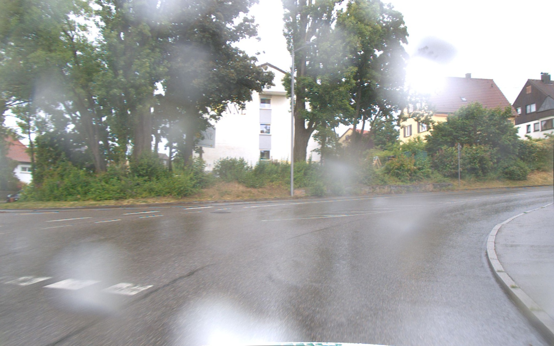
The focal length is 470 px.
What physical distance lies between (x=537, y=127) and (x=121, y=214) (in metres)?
61.6

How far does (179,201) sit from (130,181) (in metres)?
2.61

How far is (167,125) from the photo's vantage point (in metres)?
30.8

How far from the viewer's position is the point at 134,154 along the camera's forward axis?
23878 mm

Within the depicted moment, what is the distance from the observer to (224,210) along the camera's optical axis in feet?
58.2

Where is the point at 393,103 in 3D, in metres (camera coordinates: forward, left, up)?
(40.99, -9.87, 5.56)

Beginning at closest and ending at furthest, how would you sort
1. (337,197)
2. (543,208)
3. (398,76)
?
(543,208) → (337,197) → (398,76)

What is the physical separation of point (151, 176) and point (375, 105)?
22.3 m

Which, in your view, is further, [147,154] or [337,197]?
[337,197]

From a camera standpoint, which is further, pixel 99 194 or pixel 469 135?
pixel 469 135

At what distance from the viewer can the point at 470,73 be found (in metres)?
61.4

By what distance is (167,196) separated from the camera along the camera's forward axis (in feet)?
72.7

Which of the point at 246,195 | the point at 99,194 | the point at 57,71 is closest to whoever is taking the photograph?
the point at 57,71

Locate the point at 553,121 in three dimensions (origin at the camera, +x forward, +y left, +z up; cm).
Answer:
(5943, -3470, 591)

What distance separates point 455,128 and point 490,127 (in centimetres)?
293

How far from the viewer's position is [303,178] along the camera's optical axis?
27707mm

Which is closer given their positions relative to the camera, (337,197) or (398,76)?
(337,197)

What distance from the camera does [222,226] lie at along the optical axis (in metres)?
12.6

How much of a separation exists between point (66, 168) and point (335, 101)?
1743 cm

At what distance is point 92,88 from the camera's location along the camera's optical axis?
23.7 m

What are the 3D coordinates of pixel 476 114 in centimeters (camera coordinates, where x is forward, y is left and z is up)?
(3697, -1547, 425)

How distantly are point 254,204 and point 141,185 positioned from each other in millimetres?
5653

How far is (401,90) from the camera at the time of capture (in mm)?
35199
